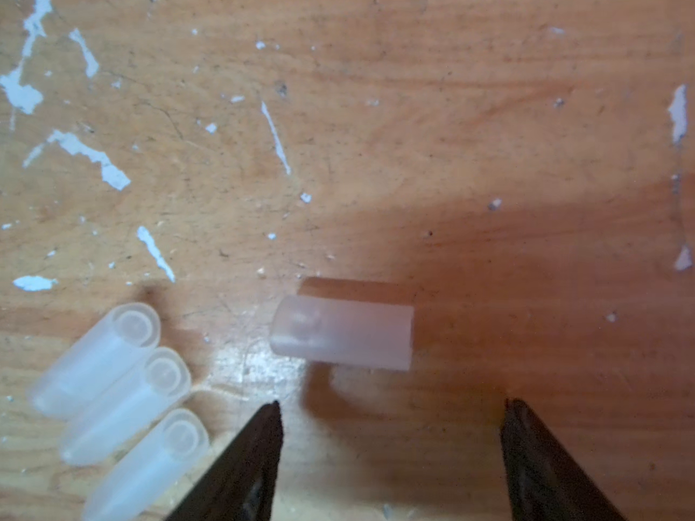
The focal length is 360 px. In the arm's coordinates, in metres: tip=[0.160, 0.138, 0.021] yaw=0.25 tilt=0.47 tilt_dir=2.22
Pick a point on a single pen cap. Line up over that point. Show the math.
Single pen cap: at (342, 332)
Spot straight below the gripper: (394, 403)
Error right in the image ~ -0.012 m
Error up in the image ~ 0.021 m
Image right, in the arm's axes = (cos(yaw), sin(yaw)) = (cos(0.25), sin(0.25)) = (0.969, 0.247)
Image up, in the arm's axes = (-sin(yaw), cos(yaw)) = (-0.247, 0.969)
Move = error right * image right + error up * image up = -0.012 * (0.969, 0.247) + 0.021 * (-0.247, 0.969) = (-0.017, 0.017) m
Target = tip + move = (0.160, 0.138) + (-0.017, 0.017) = (0.143, 0.155) m
Length of the move = sqrt((-0.017)**2 + 0.017**2) = 0.024 m
Lined up to begin with (within 0.02 m)? 0.024 >= 0.02, so no
